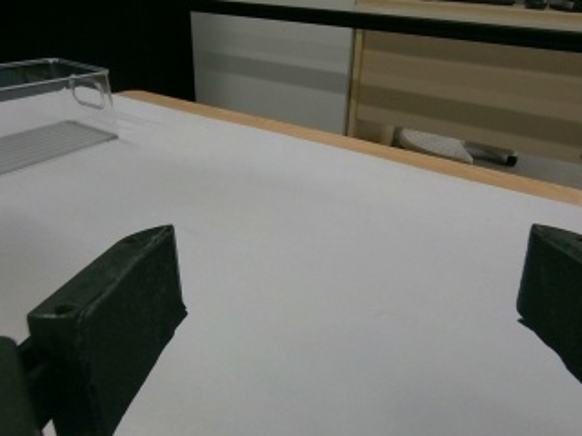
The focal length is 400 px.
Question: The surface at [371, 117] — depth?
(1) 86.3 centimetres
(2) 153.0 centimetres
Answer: 2

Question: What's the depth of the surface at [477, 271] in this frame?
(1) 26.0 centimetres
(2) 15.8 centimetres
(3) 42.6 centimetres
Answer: 1

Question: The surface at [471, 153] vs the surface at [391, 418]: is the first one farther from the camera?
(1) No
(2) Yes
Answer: 2

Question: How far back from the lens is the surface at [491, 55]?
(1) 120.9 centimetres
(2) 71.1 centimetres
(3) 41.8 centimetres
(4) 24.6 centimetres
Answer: 1

